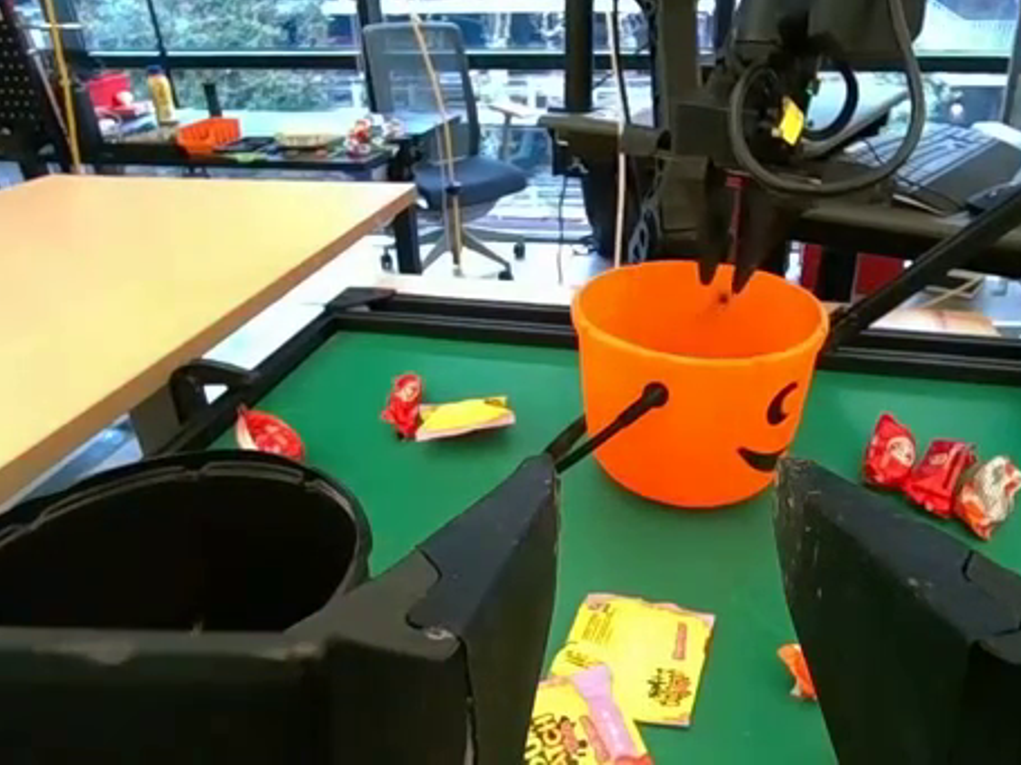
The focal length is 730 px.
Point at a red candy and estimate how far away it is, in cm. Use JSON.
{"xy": [932, 485], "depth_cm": 51.0}
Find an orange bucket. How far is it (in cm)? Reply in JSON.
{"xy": [676, 335], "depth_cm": 59.4}
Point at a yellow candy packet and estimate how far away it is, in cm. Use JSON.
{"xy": [642, 638], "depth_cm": 41.2}
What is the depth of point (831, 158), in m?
1.019
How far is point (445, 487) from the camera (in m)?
0.542
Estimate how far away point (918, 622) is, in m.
0.064
